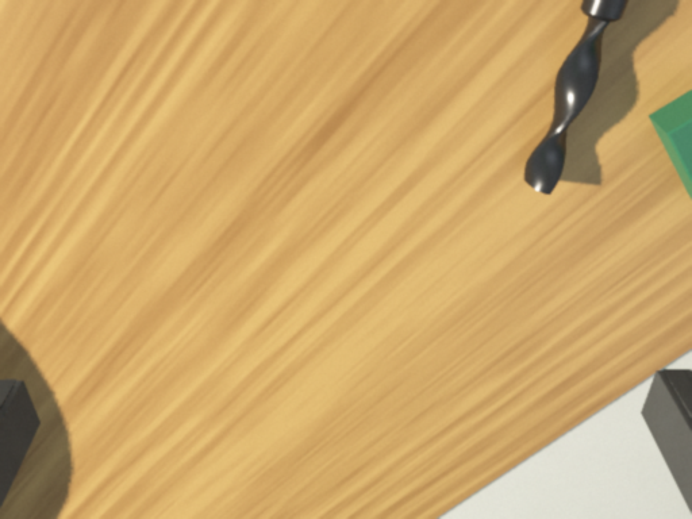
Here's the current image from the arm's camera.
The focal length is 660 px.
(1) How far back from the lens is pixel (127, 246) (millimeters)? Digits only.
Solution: 220
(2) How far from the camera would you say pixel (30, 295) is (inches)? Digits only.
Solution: 9.1
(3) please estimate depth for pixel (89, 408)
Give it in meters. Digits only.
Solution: 0.263
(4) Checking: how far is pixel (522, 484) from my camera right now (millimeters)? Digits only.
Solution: 300
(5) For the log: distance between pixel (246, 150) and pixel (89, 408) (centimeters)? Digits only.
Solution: 13.3
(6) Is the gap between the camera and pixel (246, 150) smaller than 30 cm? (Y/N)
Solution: Y
